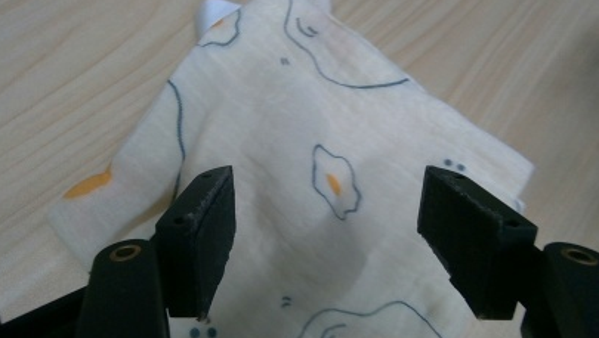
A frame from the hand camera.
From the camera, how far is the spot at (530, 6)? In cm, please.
19.9 cm

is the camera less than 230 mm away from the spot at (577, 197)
yes

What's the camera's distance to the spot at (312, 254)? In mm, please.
120 mm

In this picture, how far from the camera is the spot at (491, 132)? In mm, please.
164 mm

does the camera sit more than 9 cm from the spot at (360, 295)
yes

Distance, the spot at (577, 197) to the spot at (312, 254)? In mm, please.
141 mm

